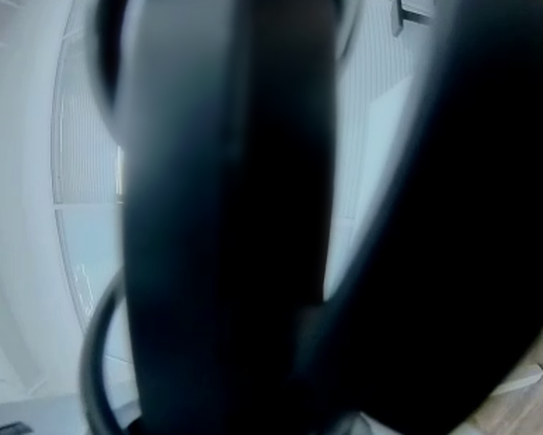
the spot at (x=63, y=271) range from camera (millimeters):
910
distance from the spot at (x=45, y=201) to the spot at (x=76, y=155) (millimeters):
384
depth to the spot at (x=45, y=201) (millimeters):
845
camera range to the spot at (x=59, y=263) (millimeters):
900
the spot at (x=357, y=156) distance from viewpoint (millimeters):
808
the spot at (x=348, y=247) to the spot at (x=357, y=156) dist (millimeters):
358
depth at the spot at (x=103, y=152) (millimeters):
825
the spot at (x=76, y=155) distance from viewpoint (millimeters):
826
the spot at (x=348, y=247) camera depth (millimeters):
857
